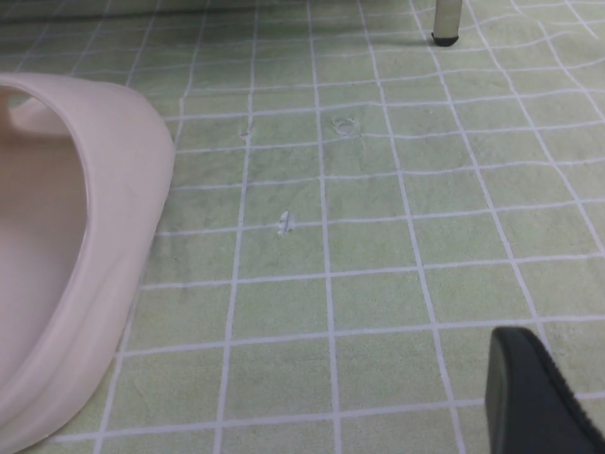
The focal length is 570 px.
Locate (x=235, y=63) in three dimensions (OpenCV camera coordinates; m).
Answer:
(-0.054, -0.133, 0.475)

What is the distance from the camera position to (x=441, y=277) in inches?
10.85

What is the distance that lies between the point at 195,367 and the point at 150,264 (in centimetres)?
7.7

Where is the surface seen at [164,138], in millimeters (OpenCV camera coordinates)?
(-79, -51, 339)

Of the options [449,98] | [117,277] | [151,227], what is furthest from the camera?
[449,98]

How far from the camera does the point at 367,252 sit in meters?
0.295

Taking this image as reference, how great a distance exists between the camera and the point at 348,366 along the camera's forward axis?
24.7cm

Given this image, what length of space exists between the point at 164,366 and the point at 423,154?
194 millimetres

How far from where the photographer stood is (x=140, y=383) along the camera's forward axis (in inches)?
10.12

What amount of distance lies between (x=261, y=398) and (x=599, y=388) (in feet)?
0.451

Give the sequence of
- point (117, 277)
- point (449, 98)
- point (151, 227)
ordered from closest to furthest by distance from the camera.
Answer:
point (117, 277), point (151, 227), point (449, 98)

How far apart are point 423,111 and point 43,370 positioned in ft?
0.901

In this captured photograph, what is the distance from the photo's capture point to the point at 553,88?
0.384 m

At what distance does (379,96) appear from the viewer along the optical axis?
408 mm

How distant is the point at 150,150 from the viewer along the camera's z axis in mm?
311

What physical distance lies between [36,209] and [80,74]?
0.195 m

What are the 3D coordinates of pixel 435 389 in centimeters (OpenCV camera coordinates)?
(5.4, 6.7, 23.1)

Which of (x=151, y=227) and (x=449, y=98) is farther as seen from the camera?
(x=449, y=98)

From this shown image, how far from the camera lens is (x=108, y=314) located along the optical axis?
0.260 m

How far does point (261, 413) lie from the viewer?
0.774 ft

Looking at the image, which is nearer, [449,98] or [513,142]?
[513,142]

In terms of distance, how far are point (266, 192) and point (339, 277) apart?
0.085 meters

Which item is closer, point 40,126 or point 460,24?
point 40,126
